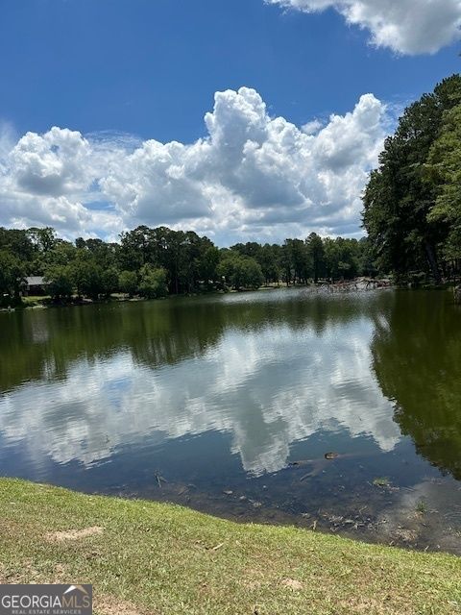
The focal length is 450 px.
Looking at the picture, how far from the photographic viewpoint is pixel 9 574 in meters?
5.65

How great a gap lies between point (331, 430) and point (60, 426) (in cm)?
1031

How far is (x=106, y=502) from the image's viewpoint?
31.3ft

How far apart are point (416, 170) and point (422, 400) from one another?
4644 centimetres

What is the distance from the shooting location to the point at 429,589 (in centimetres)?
551

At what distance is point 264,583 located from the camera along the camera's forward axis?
5.64m

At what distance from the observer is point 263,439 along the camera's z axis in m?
14.1

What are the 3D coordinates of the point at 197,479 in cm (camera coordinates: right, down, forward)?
(-88, 455, 1180)

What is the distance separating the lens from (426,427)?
13.9 meters

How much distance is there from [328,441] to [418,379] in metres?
7.75

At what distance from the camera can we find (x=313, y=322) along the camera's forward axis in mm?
41344

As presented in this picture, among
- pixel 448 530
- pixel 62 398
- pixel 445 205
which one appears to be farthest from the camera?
pixel 445 205

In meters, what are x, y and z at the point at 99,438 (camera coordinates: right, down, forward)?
(-4.61, 4.61, 15.71)

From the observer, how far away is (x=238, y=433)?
48.5 ft

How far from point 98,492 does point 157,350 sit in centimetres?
2138

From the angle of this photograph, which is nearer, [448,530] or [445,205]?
[448,530]

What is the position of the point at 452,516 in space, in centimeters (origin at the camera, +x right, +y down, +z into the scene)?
(441, 414, 885)

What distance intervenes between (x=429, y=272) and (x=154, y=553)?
82.3 m

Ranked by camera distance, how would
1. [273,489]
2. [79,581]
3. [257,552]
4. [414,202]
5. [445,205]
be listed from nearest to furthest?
[79,581]
[257,552]
[273,489]
[445,205]
[414,202]

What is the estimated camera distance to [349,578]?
577cm

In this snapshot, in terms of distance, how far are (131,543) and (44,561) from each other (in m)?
1.24

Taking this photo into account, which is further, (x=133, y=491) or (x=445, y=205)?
(x=445, y=205)

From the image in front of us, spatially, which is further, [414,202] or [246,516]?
[414,202]
